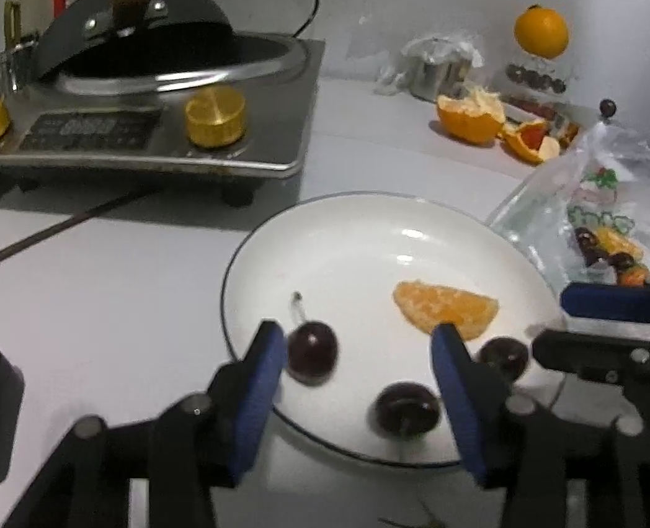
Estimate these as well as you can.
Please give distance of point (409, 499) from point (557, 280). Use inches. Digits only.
7.9
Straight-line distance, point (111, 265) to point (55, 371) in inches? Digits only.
3.4
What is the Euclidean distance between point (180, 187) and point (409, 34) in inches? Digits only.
20.6
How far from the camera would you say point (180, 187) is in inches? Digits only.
12.1
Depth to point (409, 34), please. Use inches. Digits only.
23.0
